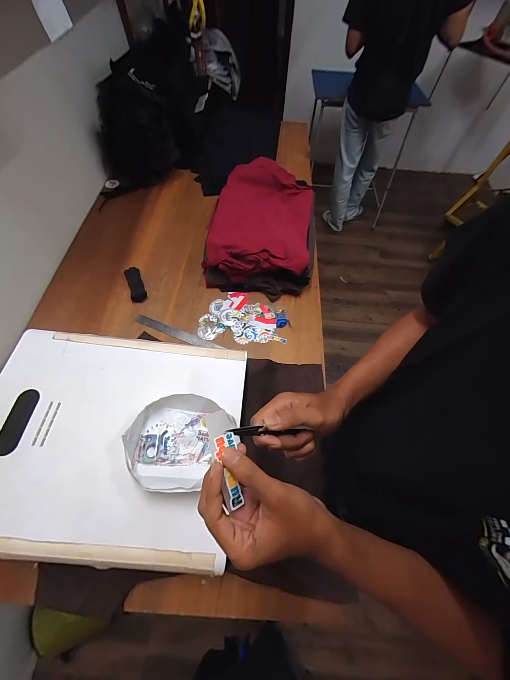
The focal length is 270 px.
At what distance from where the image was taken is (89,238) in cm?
95.3

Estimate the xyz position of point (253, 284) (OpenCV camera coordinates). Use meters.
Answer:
(-0.005, -0.184, 0.880)

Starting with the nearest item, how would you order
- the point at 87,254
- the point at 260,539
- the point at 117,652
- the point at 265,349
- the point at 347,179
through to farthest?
the point at 260,539, the point at 265,349, the point at 87,254, the point at 117,652, the point at 347,179

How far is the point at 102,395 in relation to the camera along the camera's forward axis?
54.5 centimetres

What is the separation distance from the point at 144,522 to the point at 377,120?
220.4 cm

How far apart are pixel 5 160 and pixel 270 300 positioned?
0.828 metres

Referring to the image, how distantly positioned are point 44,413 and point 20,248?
0.603 m

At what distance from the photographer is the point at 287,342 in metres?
0.815

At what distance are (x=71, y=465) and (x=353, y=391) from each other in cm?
50.6

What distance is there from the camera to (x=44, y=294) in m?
0.892

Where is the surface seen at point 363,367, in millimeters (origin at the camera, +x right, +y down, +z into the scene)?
(157, 40, 388)

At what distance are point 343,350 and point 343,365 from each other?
0.099 m

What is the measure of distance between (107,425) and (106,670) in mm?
1214

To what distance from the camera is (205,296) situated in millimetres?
874

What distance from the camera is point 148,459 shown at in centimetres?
48.0

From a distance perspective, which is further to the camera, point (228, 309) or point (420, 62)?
point (420, 62)

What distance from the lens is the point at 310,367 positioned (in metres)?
0.779

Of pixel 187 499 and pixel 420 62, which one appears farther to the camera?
pixel 420 62

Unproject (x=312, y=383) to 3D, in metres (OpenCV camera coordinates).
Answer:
(0.162, 0.122, 0.759)

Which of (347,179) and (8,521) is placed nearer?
(8,521)

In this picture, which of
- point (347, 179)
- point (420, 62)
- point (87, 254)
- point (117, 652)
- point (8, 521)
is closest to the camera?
point (8, 521)

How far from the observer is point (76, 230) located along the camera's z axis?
95.3 centimetres

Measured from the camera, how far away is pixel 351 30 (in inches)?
54.64
